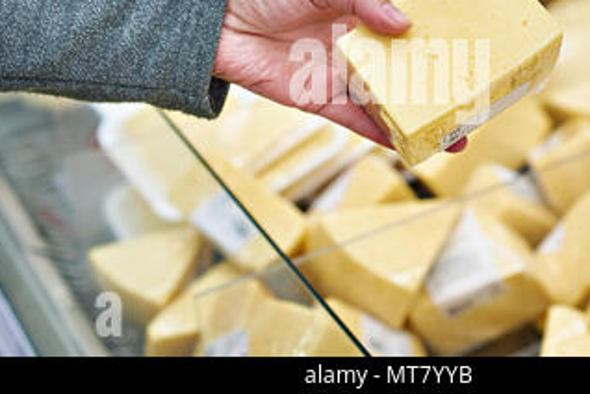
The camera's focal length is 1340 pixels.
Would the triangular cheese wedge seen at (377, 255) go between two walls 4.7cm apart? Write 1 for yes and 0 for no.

0

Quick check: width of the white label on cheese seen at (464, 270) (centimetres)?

Around 5.0cm, I'd say.

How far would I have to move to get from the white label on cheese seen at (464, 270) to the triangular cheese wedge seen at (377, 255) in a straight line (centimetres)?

It comes to 6.7cm.

